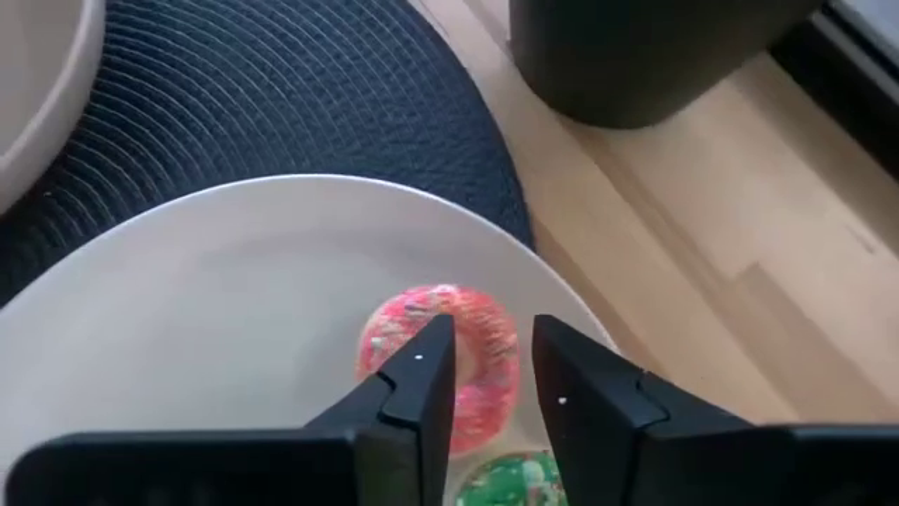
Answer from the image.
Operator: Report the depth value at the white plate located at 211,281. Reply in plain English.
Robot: The white plate located at 211,281 lies at roughly 0.143 metres from the camera.
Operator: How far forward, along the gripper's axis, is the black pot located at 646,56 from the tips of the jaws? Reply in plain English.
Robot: Only counting the approach direction, the black pot located at 646,56 is forward of the fingertip plane by 0.048 metres.
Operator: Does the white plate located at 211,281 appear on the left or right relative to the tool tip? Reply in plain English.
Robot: To grasp the white plate located at 211,281, the jaws have to slide left.
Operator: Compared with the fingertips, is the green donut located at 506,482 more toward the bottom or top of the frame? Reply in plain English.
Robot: The green donut located at 506,482 is nearer the bottom of the frame than the fingertips.
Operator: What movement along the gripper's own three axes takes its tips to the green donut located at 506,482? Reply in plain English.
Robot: Getting the fingertips onto the green donut located at 506,482 requires moving 0.003 metres to the right, 0.043 metres down and 0.004 metres back.
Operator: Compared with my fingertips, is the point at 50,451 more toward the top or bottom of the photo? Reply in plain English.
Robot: The point at 50,451 is nearer the bottom of the photo than the fingertips.
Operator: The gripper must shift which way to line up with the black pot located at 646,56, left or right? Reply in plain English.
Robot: For alignment with the black pot located at 646,56, the direction of travel is right.
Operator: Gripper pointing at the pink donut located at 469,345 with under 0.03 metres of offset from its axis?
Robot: Yes
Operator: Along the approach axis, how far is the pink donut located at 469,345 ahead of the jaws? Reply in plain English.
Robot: The pink donut located at 469,345 lies ahead of the gripper tips, along the gripper axis, by 0.014 metres.
